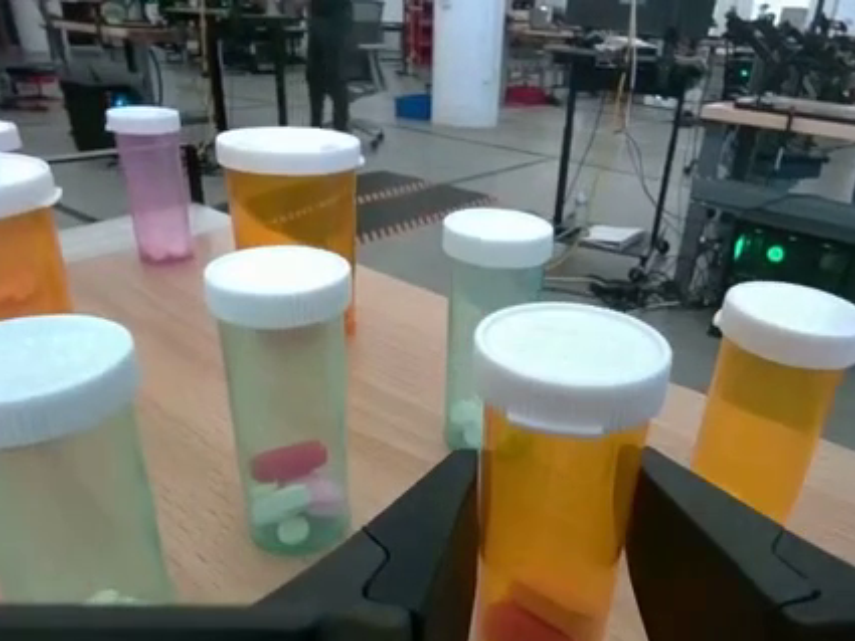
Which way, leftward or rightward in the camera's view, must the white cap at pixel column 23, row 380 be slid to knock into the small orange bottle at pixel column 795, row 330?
Rightward.
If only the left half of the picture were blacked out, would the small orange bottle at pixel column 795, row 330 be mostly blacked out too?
No.
